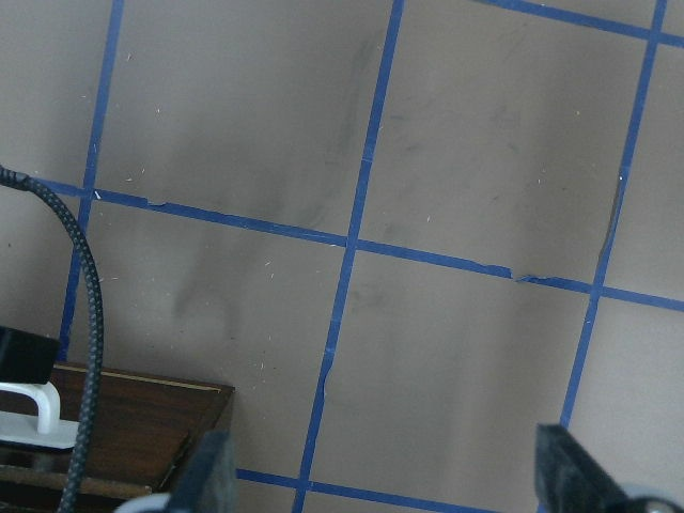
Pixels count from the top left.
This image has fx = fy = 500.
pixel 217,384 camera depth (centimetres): 46
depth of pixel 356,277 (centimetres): 45
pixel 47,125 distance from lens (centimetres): 43
